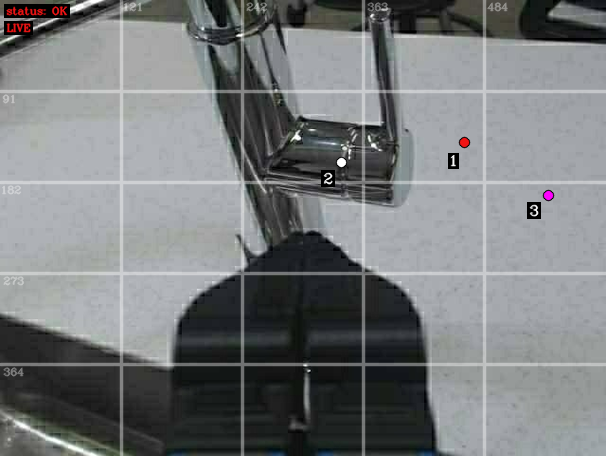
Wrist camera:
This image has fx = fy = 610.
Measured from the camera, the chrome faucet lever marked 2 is 28 cm away.
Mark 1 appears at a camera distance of 57 cm.
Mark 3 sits 51 cm from the camera.
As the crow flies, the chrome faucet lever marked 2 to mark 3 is 28 cm.
